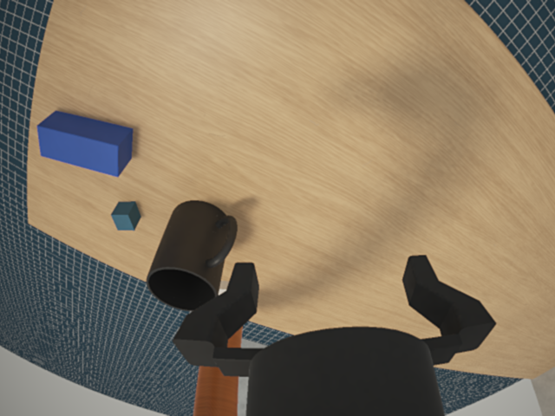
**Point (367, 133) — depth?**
34.3cm

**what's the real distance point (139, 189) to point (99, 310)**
196.0cm

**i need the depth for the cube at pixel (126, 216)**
40.2cm

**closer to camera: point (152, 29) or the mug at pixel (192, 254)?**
Point (152, 29)

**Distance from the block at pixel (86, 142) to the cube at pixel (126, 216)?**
11.9cm

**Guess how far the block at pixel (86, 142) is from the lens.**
31.6cm

